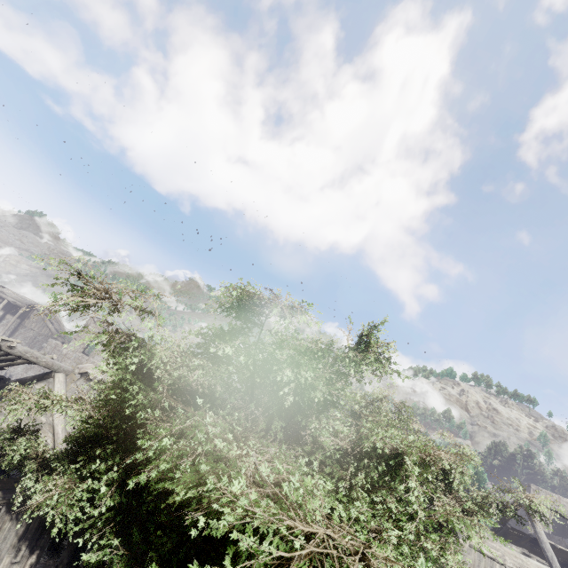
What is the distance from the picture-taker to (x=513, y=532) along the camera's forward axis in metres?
19.5

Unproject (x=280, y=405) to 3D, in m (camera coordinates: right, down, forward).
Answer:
(-0.06, 1.93, 4.52)

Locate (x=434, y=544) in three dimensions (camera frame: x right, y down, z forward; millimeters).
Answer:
(1904, 3296, 3594)

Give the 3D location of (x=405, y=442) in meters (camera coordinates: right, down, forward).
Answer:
(1.77, 2.32, 4.16)

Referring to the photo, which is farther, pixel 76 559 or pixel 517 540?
pixel 517 540

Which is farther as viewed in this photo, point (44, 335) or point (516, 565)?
point (44, 335)

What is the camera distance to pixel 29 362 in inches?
547

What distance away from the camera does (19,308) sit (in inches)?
1602

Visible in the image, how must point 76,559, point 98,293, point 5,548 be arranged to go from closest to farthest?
1. point 98,293
2. point 5,548
3. point 76,559

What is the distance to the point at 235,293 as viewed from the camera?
3.95 meters

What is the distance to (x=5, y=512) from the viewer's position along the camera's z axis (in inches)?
355

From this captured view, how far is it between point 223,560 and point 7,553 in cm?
1093

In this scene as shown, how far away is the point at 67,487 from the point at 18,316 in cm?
4704

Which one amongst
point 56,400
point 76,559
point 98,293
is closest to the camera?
point 98,293

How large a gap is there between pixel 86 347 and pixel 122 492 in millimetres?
38085

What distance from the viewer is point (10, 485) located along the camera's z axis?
9.02 m

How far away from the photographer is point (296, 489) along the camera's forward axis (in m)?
2.44

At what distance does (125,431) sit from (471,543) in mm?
17760

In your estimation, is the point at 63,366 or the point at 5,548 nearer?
the point at 5,548

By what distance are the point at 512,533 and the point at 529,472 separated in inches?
2417

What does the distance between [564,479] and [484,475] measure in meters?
68.4

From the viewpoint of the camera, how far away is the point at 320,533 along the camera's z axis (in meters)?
1.92

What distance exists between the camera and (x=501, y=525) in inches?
777
